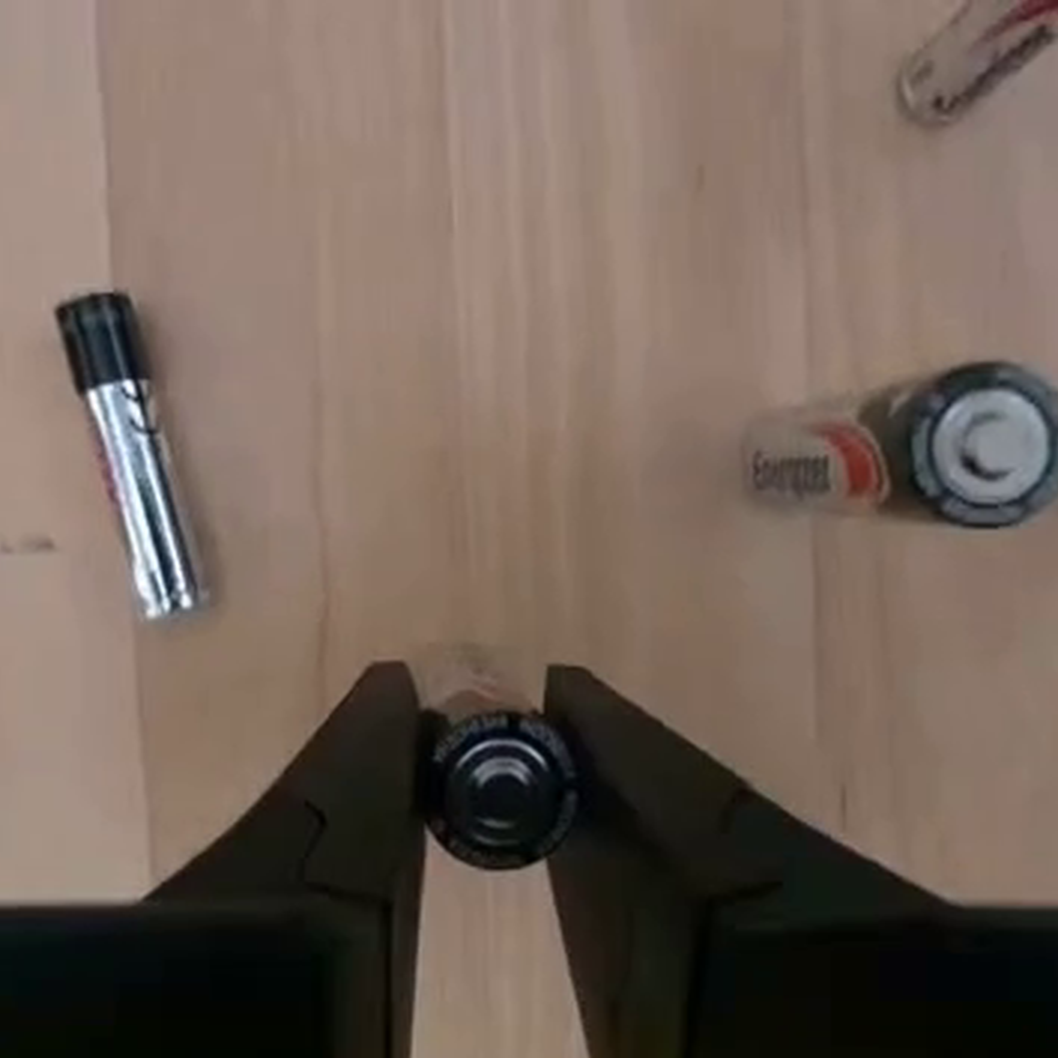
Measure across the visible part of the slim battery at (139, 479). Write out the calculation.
True size ≈ 4.3 cm
Edges: (91, 297), (176, 615)
Size in the image = √((176 - 91)² + (615 - 297)²) = 329 px
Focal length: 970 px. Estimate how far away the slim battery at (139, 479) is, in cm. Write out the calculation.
Distance = focal length · true size / size in the image = 970 · 4.3 / 329 = 12.7 cm
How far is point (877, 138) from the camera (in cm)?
12.5
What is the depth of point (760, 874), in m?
0.06
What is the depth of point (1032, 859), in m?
0.13
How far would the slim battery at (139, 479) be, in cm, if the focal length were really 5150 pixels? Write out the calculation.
Distance = focal length · true size / size in the image = 5150 · 4.3 / 329 = 67.3 cm
